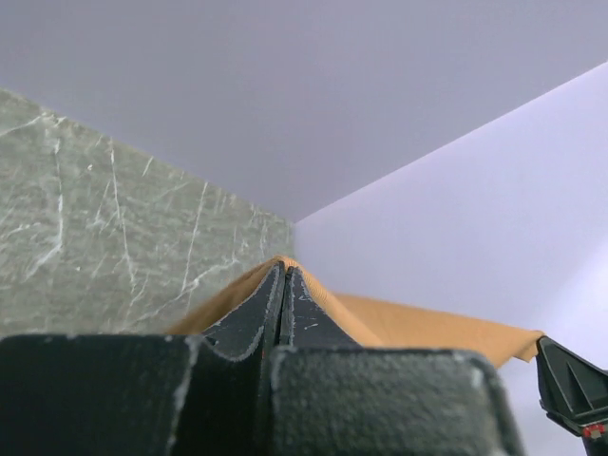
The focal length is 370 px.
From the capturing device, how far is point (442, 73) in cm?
73.2

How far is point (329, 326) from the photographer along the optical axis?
88 mm

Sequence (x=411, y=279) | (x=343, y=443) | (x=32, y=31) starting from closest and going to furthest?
(x=343, y=443) < (x=32, y=31) < (x=411, y=279)

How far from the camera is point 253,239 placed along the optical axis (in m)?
0.976

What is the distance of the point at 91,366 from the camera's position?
0.032m

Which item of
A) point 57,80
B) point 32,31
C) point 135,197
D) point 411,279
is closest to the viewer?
point 32,31

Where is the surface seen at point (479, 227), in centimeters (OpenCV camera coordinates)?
(40.0, -0.7, 83.7)

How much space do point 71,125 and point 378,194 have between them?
0.731 meters

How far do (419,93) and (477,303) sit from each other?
0.464 m

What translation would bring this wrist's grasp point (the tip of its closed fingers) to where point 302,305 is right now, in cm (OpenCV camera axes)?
(0.6, 0.3, -4.8)

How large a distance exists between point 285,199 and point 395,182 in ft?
1.007

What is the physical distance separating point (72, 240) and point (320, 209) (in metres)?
0.693

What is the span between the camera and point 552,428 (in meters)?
0.632

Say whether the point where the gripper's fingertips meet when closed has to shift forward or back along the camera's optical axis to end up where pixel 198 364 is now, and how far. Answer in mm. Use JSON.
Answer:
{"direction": "back", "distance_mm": 111}

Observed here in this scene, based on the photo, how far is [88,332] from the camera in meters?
0.560

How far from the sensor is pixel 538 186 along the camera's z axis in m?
0.785

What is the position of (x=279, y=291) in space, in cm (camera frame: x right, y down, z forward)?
(-0.7, 1.9, 11.7)

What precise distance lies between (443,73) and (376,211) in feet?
1.286

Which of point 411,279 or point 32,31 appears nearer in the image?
point 32,31

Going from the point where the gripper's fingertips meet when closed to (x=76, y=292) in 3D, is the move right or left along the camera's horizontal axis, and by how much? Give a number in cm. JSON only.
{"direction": "left", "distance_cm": 34.2}

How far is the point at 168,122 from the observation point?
73.3 cm

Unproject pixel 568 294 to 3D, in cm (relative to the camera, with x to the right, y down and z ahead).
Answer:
(50.9, 12.2, 70.4)

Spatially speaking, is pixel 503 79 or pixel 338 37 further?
pixel 503 79

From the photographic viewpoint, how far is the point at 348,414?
0.097 feet

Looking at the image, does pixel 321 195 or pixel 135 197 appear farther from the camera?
pixel 321 195

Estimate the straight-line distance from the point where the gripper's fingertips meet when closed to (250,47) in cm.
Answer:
57.3

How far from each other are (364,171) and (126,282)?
0.638m
